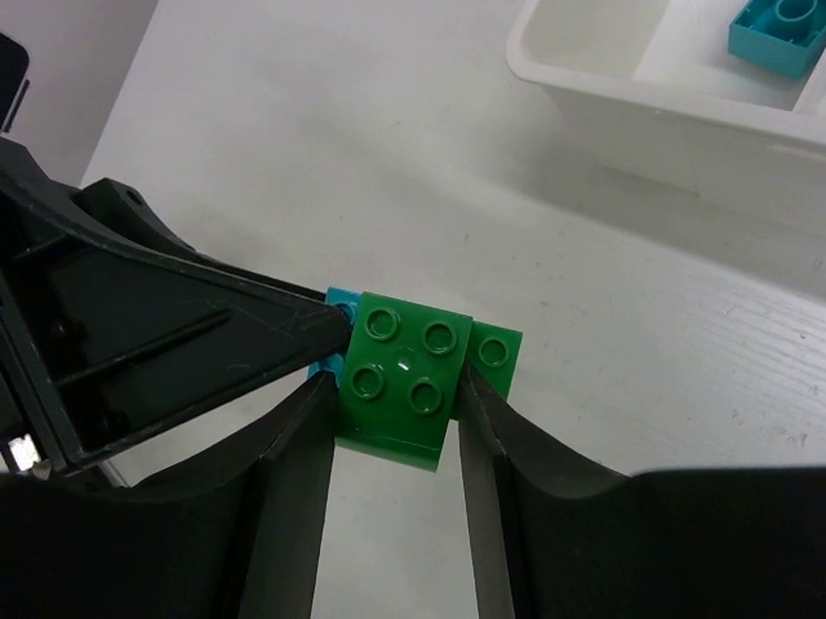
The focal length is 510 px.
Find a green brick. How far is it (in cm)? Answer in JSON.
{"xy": [408, 347], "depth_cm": 13.8}
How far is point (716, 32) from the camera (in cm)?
22.9
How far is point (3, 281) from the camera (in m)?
0.136
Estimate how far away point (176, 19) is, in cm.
46.5
